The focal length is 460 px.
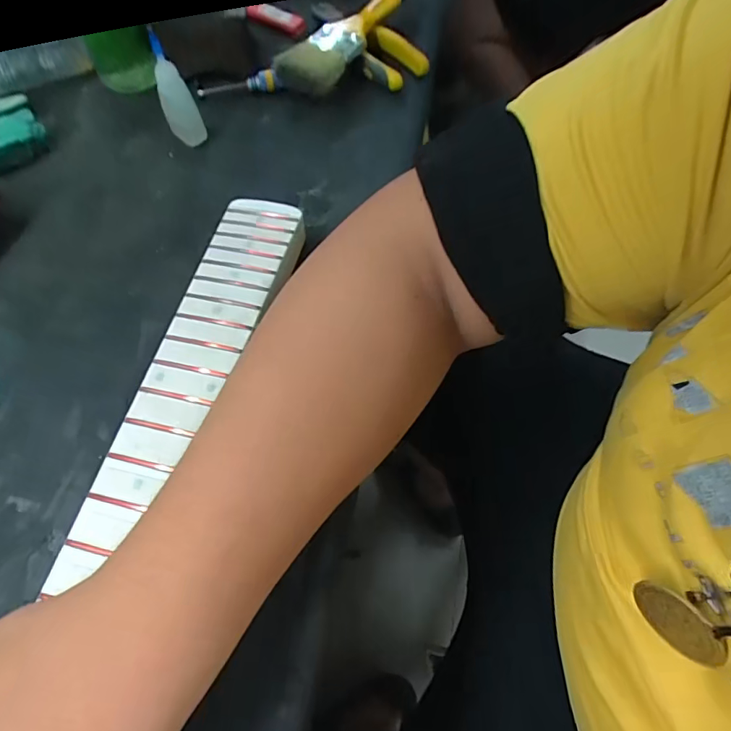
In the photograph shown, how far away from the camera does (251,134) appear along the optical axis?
42.4cm

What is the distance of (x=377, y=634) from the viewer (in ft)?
2.991

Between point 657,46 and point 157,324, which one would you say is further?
point 157,324

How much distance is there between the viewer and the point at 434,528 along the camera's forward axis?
984mm

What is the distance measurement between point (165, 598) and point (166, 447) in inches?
3.91

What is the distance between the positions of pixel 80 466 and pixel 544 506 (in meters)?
0.431

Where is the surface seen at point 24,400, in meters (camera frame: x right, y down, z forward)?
(-0.227, 0.023, 0.305)

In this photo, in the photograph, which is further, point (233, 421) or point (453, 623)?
point (453, 623)

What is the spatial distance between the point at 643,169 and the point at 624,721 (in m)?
0.305

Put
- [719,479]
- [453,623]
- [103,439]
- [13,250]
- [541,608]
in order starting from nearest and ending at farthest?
[719,479]
[103,439]
[13,250]
[541,608]
[453,623]

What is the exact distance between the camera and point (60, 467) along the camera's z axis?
28.6cm

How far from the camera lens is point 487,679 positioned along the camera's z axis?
0.475m

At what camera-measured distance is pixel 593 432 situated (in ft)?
1.535

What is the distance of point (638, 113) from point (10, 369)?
38.9 cm

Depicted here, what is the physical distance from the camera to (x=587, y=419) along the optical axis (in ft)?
1.517

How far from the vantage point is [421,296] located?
0.242 meters

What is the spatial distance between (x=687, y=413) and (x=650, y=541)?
85 millimetres

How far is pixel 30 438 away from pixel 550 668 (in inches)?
20.10

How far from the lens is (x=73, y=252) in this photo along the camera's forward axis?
36.8 cm

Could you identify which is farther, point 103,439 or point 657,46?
point 103,439

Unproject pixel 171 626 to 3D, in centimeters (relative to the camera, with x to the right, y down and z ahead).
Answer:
(-7.4, 9.9, 17.6)

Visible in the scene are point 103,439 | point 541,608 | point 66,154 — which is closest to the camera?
point 103,439

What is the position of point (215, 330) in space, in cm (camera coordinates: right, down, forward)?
(-9.6, -2.3, 29.6)
